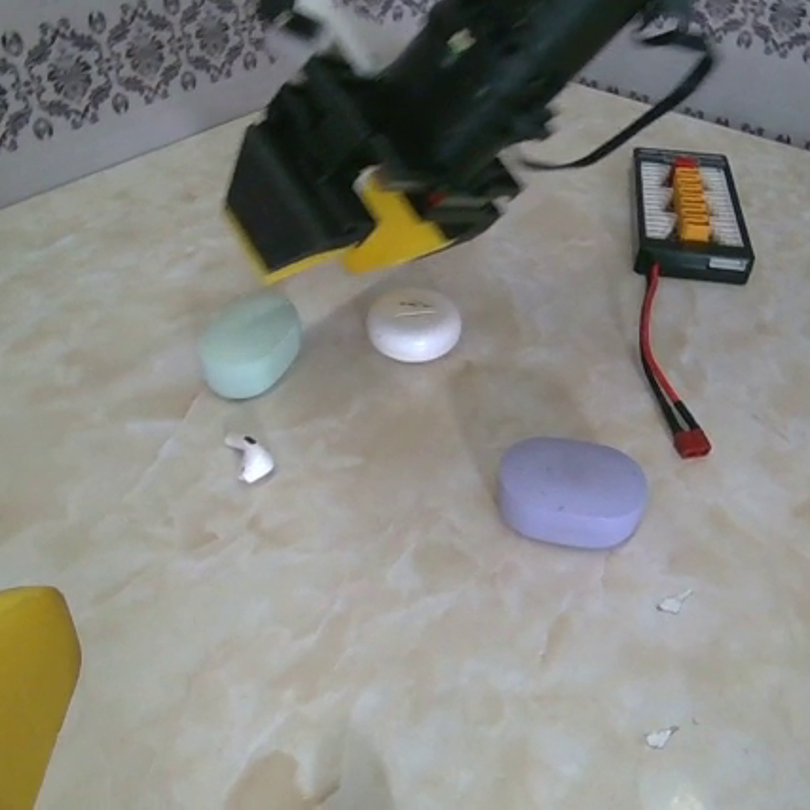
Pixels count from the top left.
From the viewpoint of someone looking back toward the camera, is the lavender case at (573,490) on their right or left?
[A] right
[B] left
B
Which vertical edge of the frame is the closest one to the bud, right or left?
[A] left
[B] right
A
